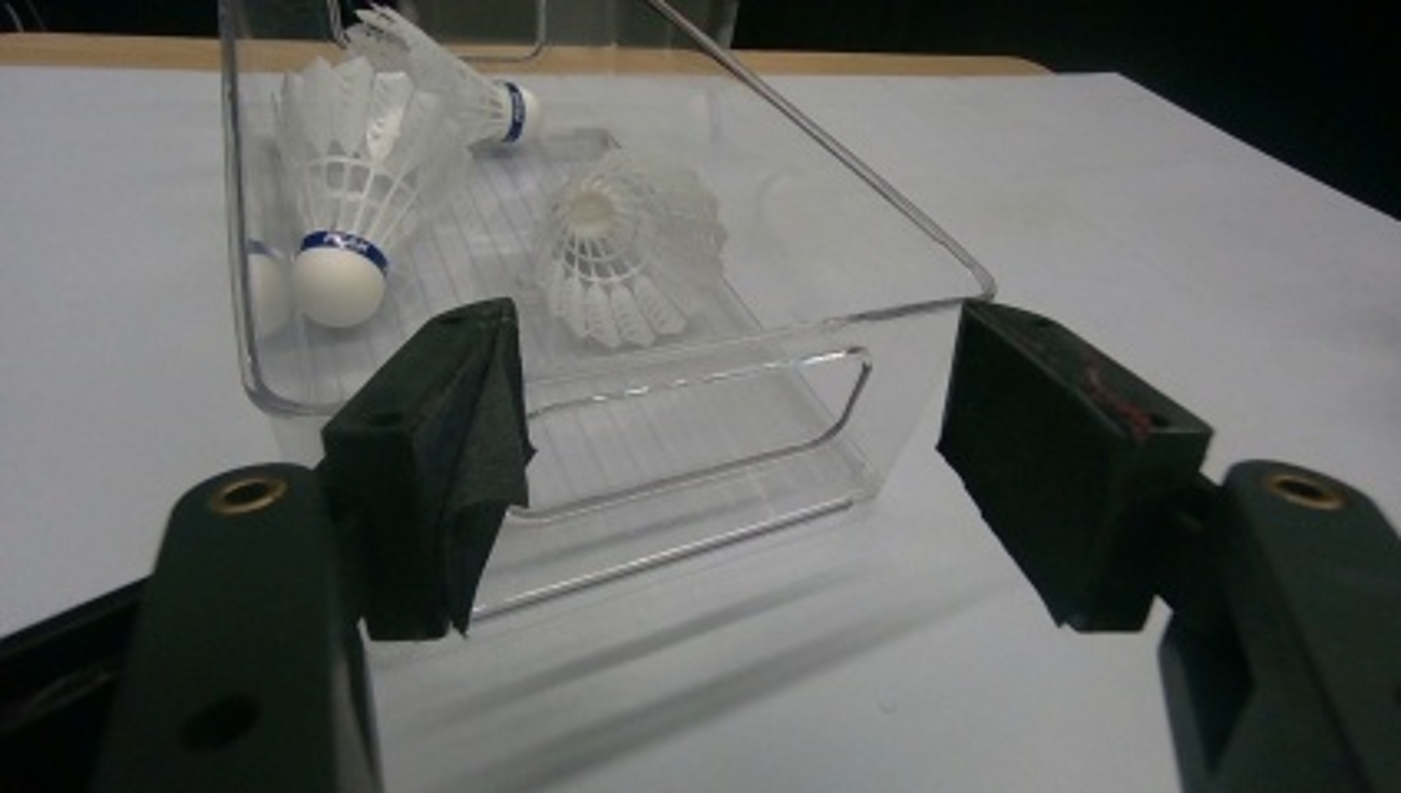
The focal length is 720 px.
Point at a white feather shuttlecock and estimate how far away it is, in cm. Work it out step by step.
Location: (371, 153)
Endpoints: (373, 67), (373, 315)
Size in pixels = 315 - 67 = 248 px
True size: about 8.1 cm
Depth = focal length * true size / size in pixels = 720 * 8.1 / 248 = 23.5 cm
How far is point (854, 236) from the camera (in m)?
0.217
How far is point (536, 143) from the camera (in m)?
0.348
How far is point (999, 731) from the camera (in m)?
0.171
